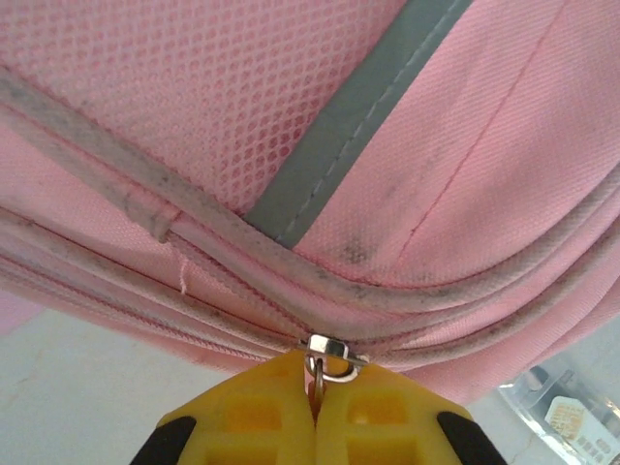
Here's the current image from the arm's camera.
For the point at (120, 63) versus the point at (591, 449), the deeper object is the point at (591, 449).
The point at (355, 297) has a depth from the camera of 7.2 cm.
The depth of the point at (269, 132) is 6.6 cm.
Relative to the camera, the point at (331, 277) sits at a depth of 7.1 cm.
